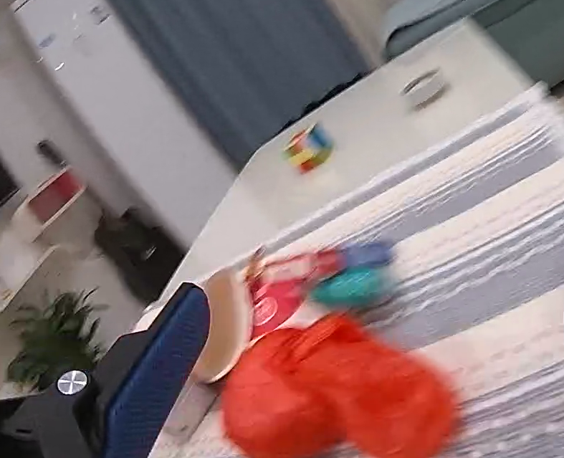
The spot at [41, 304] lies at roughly 171.5 cm from the camera.
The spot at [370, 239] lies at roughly 42.2 cm from the camera.
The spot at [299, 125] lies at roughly 117.1 cm from the camera.
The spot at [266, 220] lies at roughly 71.0 cm from the camera.
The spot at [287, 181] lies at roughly 79.5 cm from the camera.
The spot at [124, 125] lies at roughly 213.1 cm from the camera.
